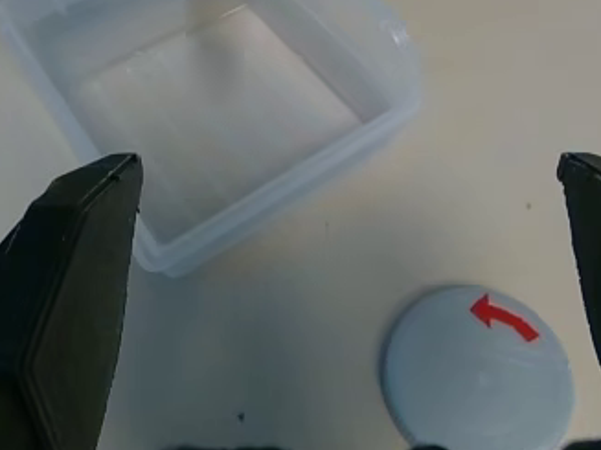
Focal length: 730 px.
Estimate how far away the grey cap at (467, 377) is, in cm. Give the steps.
Actual size ~ 5.5 cm
Opposite edges: (379, 377), (572, 377)
Size in the image = 572 - 379 = 193 px
Depth = focal length * actual size / size in the image = 730 * 5.5 / 193 = 20.8 cm
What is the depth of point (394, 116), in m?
0.258
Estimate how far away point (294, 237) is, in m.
0.241
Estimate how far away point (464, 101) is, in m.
0.274
